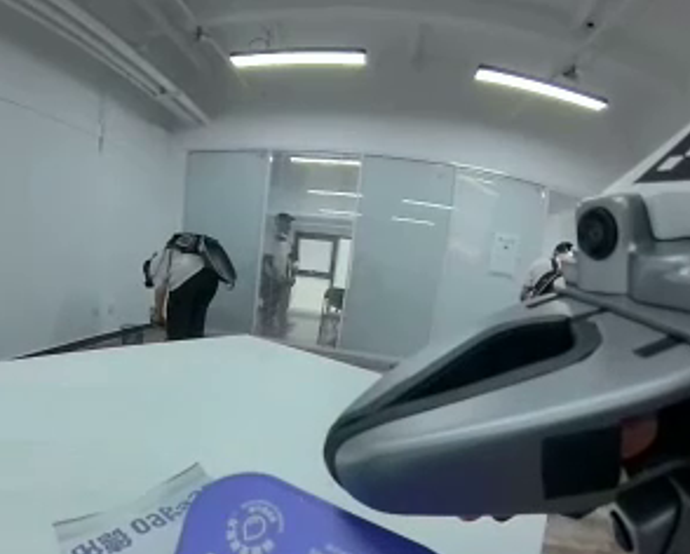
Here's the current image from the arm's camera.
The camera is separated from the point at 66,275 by 2632 mm.
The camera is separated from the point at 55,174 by 2461 mm.
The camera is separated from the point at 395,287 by 4339 mm.
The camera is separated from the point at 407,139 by 4356 mm.
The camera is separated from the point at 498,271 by 4309 mm.
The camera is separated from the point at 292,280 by 4443 mm.
